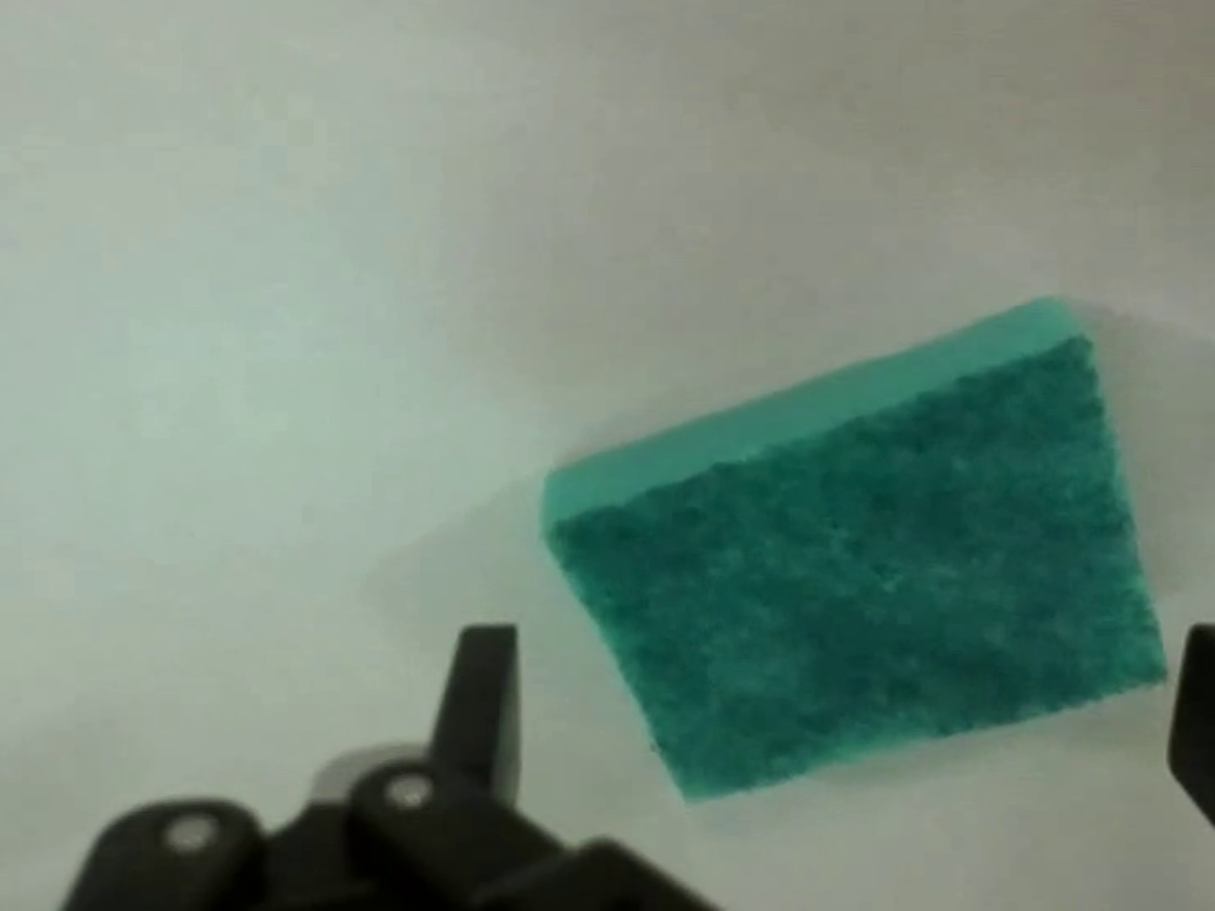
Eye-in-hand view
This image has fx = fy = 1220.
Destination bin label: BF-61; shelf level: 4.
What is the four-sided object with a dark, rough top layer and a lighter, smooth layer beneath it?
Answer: It is a scouring sponge.
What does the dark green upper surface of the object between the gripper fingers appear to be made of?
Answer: It appears to be made of coarse, abrasive synthetic fibre.
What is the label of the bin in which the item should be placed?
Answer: The destination bin label is BF-61.
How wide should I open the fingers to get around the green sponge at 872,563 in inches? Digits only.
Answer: 3.2
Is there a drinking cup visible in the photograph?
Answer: No, there is no drinking cup visible in the photograph.
